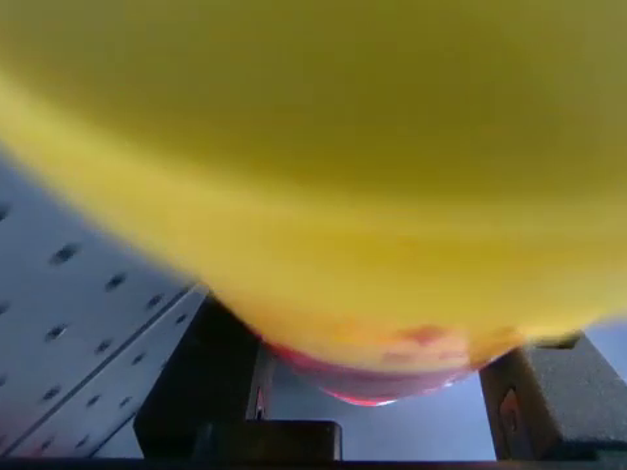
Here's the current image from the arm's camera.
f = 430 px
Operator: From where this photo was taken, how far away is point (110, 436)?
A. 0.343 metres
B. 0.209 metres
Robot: B
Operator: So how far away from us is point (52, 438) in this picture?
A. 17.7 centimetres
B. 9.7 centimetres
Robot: A
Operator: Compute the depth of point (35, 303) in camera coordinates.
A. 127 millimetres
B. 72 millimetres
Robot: A
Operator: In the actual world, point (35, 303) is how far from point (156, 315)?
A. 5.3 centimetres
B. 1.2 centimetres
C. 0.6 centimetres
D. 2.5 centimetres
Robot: A
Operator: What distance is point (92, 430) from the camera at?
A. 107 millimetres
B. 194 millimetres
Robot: B
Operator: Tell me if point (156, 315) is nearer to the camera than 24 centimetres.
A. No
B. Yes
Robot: B
